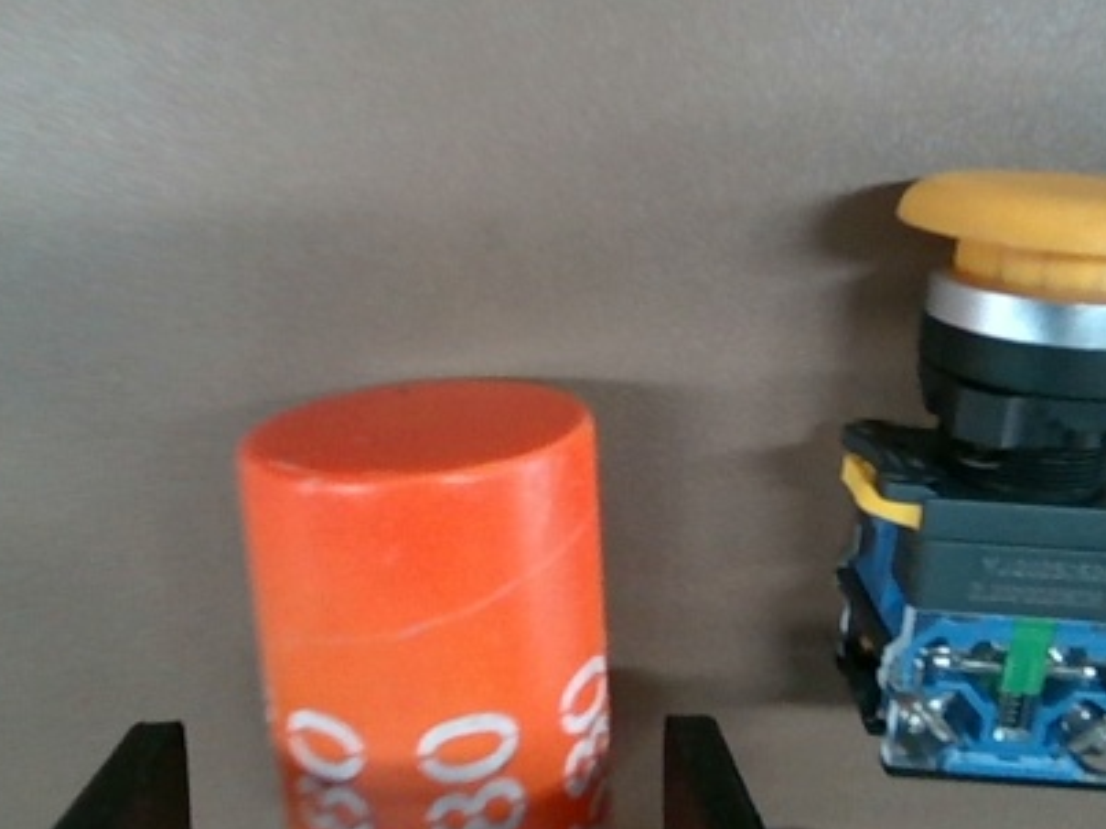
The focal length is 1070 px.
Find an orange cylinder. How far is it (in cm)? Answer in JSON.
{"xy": [421, 520], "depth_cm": 12.0}
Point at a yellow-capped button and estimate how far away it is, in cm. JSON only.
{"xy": [1038, 231], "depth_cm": 12.5}
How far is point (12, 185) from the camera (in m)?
0.153
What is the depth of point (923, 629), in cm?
13.6
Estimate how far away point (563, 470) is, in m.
0.127
